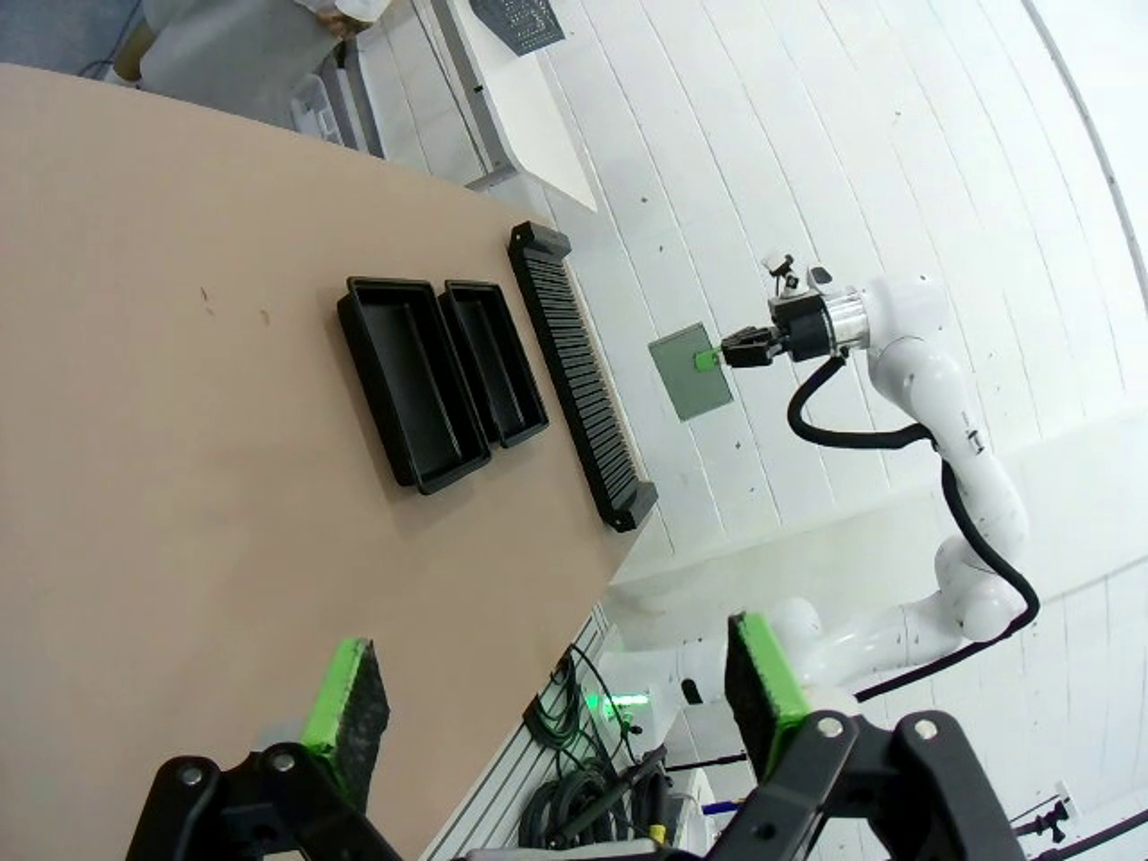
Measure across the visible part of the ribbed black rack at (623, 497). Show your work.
True size: about 47.1 cm
Edge pixels: (529, 223), (636, 526)
Size in the image = sqrt((636 - 529)^2 + (526 - 223)^2) = 321 px
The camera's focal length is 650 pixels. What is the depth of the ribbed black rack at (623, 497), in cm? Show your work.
Depth = focal length * true size / size in the image = 650 * 47.1 / 321 = 95.4 cm
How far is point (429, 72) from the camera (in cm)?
215.4
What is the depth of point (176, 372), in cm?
34.2
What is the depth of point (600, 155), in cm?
201.2
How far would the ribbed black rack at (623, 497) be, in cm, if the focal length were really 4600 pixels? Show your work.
Depth = focal length * true size / size in the image = 4600 * 47.1 / 321 = 675.0 cm
